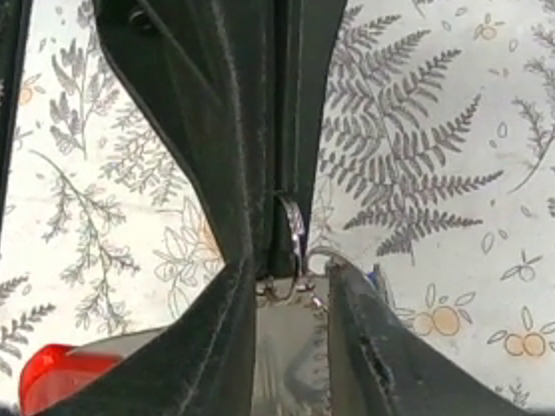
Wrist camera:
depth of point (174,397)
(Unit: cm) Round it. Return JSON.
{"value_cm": 8}
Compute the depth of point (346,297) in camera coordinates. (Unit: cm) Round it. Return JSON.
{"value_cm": 12}
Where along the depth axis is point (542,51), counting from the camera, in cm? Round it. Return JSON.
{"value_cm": 39}
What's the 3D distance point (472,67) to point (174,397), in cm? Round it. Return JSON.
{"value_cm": 33}
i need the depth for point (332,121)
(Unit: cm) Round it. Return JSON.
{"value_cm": 38}
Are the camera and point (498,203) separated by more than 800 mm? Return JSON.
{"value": false}
